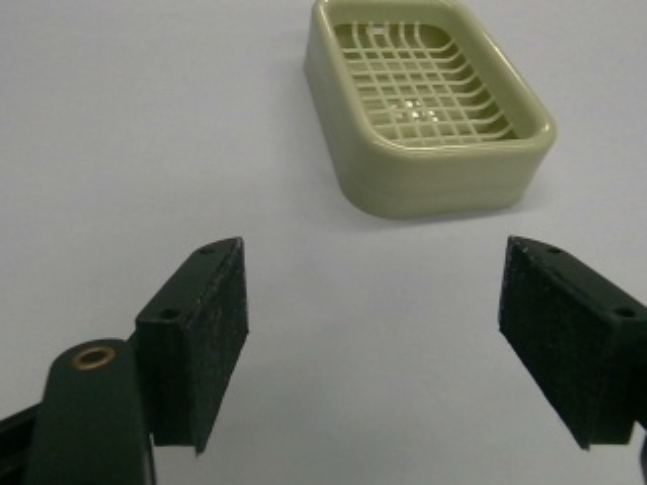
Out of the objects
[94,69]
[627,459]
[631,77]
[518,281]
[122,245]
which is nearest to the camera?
[518,281]

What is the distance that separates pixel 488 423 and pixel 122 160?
17.1cm

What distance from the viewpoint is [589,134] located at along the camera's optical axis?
225 mm

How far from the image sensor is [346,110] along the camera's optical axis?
0.572 feet

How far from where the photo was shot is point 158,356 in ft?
0.22

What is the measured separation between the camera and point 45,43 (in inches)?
8.98

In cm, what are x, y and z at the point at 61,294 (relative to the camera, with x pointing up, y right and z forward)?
(-1.7, -8.8, 14.8)

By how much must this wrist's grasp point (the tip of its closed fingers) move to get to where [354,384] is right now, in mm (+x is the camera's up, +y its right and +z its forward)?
(-38, -1, 26)

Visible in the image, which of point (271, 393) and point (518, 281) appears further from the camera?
point (271, 393)

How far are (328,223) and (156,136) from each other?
88mm

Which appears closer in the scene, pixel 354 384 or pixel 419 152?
pixel 354 384

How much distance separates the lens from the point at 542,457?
0.430 ft

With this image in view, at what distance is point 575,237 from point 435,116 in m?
0.08

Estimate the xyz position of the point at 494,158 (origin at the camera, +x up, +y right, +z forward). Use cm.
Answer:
(3.2, 6.5, 16.6)

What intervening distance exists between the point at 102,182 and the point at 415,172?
125mm

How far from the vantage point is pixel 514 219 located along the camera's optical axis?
7.34 inches

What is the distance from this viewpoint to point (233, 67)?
0.758 feet

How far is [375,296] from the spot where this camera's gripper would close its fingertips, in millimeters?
47

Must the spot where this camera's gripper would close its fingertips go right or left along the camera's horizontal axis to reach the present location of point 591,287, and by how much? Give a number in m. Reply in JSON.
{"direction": "right", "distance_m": 0.036}

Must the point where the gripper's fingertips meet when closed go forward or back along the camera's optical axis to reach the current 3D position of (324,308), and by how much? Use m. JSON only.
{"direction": "forward", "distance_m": 0.041}

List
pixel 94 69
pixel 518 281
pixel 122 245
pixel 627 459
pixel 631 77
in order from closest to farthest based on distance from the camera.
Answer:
pixel 518 281, pixel 627 459, pixel 122 245, pixel 94 69, pixel 631 77

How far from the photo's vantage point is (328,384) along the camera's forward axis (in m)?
0.14

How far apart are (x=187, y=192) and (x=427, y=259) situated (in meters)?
0.10

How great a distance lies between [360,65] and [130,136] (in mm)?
113

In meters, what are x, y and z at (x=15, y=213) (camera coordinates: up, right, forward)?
(0.011, -0.116, 0.166)

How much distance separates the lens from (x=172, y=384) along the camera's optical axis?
0.07 meters

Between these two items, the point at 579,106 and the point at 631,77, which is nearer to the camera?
the point at 579,106
